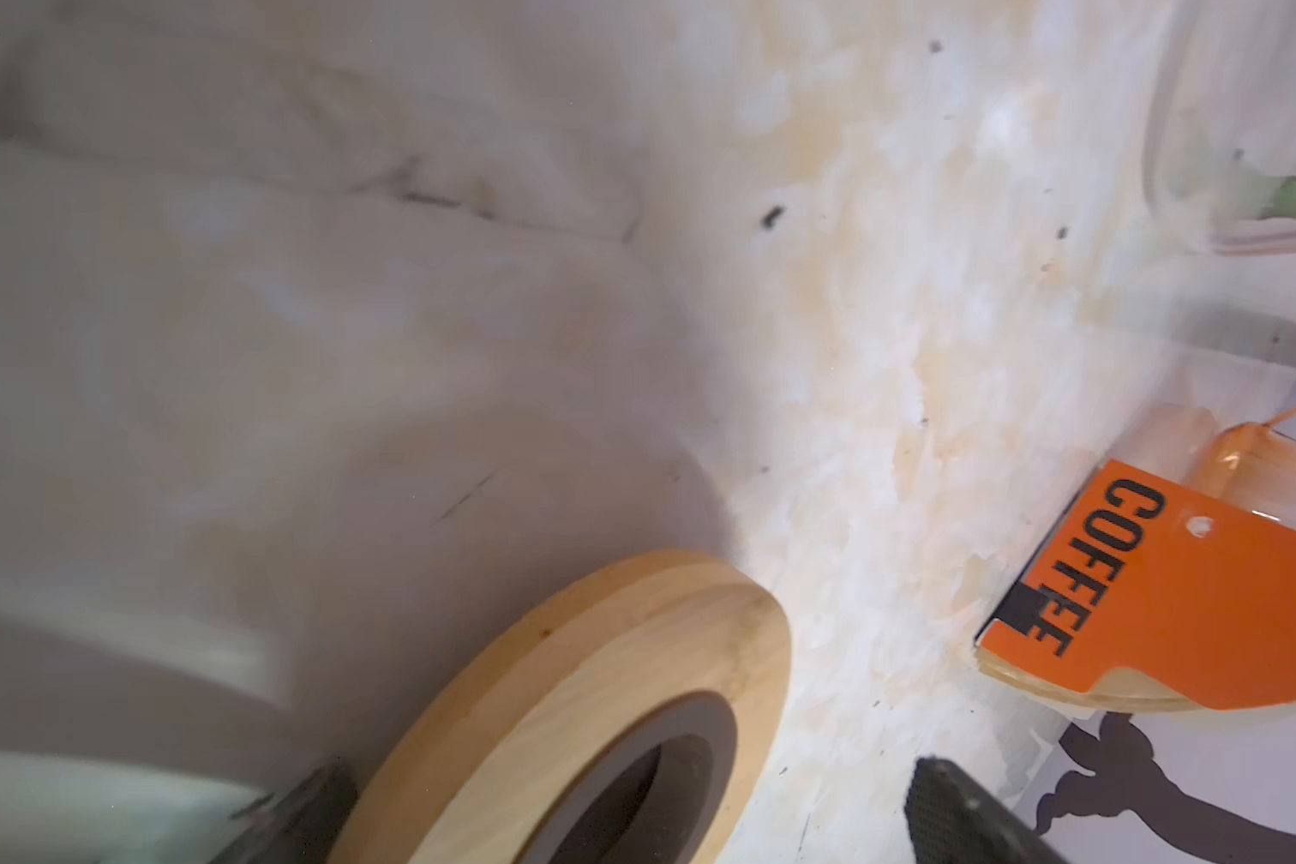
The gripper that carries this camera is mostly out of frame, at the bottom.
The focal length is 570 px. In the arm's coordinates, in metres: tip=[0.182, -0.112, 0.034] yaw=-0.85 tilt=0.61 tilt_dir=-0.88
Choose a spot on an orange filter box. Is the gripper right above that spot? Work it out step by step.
Orange filter box: pixel (1223, 597)
Spot straight below the gripper: (540, 680)
Offset right in the image ≈ 0.281 m
Offset up in the image ≈ -0.068 m (measured parallel to the ground, though from here the point appears above the landing spot)
Image right, in the arm's axes = (cos(yaw), sin(yaw)) = (cos(-0.85), sin(-0.85)) = (0.660, -0.751)
Image up, in the arm's axes = (-sin(yaw), cos(yaw)) = (0.751, 0.660)
Move = offset right × image right + offset up × image up = 0.281 × (0.660, -0.751) + (-0.068) × (0.751, 0.660) = (0.134, -0.256) m
Goal = tip + move = (0.182, -0.112) + (0.134, -0.256) = (0.316, -0.368) m
Length of the move = √(0.134² + (-0.256)²) = 0.289 m
Lined up (within 0.02 m)? 0.289 ≥ 0.02, so no
